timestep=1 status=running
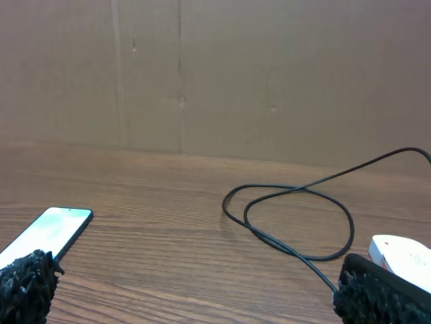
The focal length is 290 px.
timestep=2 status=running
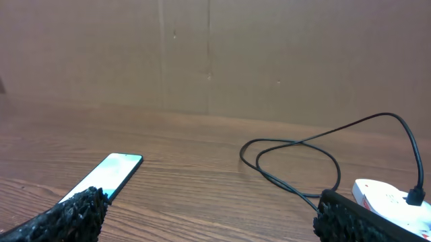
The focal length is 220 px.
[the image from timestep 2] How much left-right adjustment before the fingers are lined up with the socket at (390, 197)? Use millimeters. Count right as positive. 226
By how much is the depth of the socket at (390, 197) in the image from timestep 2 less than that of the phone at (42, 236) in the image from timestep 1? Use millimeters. 109
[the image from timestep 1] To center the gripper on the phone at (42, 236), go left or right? left
